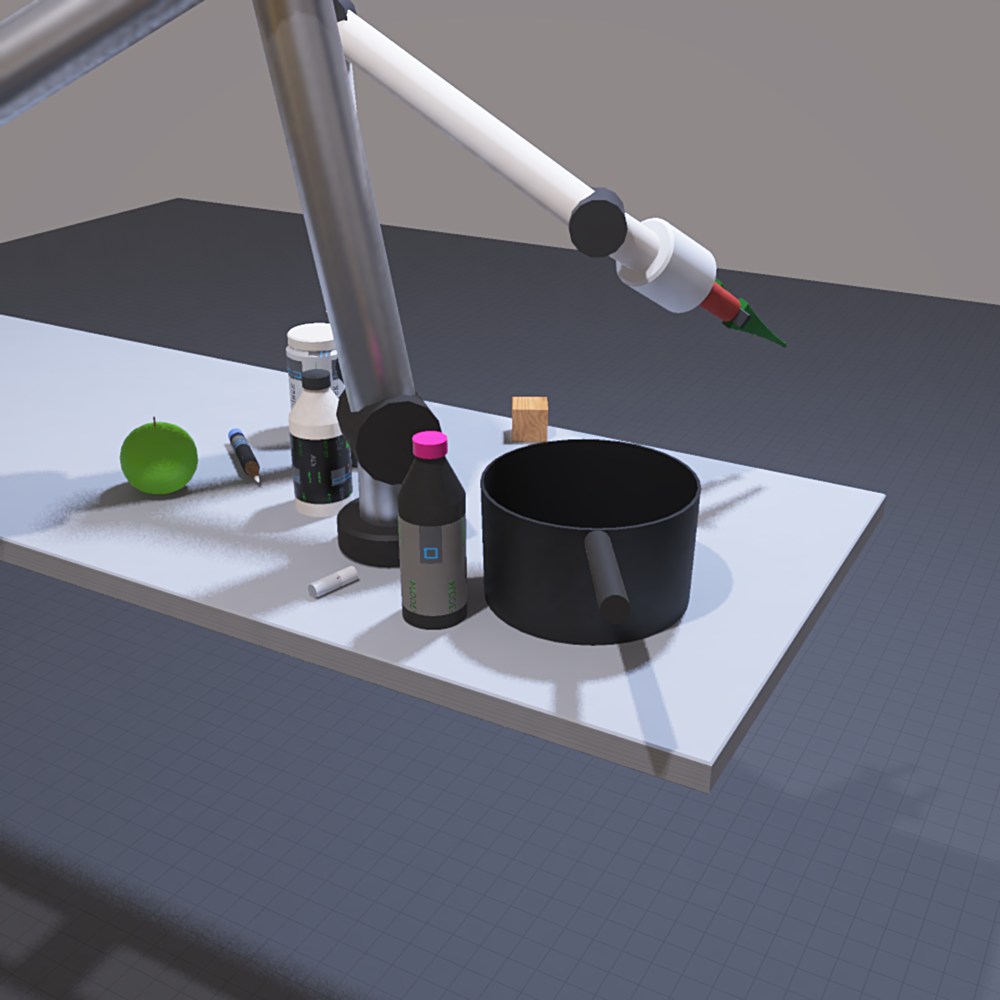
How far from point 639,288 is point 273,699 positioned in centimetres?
159.1

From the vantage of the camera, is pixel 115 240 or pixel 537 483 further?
pixel 115 240

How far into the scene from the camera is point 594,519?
123.5 cm

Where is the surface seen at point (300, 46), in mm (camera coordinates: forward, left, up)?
(1001, 163, 370)

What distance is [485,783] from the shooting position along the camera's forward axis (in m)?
2.287

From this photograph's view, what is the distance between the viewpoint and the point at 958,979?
6.111 ft

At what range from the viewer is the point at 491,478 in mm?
1152

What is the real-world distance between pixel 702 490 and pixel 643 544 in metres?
0.349

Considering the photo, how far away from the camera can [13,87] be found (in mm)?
977

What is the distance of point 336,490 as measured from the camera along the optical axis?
1.301m

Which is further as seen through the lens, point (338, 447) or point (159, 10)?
point (338, 447)

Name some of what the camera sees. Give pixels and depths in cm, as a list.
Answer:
- marker [244, 453]: 141.8 cm
- battery [332, 581]: 115.7 cm

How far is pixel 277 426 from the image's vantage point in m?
1.543

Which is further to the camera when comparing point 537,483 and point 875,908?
point 875,908

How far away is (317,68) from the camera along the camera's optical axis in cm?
101.2

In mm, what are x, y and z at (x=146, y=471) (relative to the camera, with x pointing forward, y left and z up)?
(1317, 379, 31)

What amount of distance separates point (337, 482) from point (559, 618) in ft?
1.124

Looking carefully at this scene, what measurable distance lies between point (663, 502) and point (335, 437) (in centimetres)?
34.8
